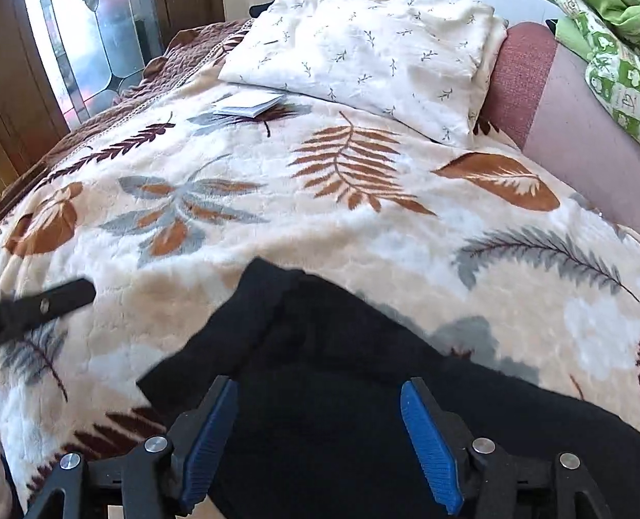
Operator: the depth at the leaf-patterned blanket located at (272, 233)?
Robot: 9.6 in
